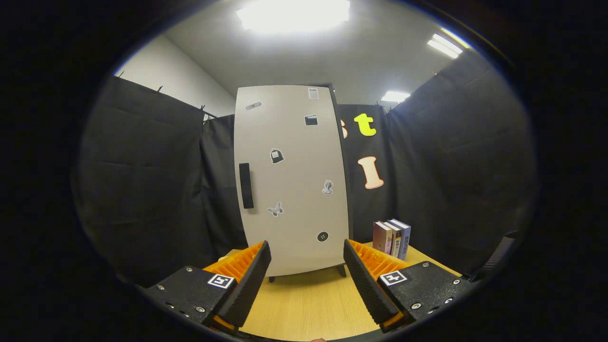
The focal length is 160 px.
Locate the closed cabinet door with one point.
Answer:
[292, 180]

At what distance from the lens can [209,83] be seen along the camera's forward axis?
134.5cm

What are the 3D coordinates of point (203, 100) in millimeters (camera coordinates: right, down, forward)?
(-1199, -1010, 1280)

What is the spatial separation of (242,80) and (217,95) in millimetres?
454

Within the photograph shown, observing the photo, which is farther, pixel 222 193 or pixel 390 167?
pixel 390 167

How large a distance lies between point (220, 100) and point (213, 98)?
0.620 feet

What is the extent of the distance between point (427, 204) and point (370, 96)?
2562 mm

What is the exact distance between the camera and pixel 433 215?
763mm

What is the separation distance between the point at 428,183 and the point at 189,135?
1868 mm

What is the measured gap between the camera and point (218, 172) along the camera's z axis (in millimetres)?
1048

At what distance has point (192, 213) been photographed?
83.8 cm

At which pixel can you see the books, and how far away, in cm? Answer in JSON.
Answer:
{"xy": [387, 238], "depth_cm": 56.4}

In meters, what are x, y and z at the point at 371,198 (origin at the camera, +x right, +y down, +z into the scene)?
(0.535, 0.208, 1.222)

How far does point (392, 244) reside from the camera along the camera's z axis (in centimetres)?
55.4

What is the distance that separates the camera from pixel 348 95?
2.412 meters

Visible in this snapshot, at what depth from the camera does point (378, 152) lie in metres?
1.297

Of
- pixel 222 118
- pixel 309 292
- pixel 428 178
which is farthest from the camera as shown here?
pixel 222 118

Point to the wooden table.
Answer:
[308,304]

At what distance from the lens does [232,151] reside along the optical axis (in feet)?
3.701

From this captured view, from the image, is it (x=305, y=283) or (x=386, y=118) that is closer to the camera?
(x=305, y=283)
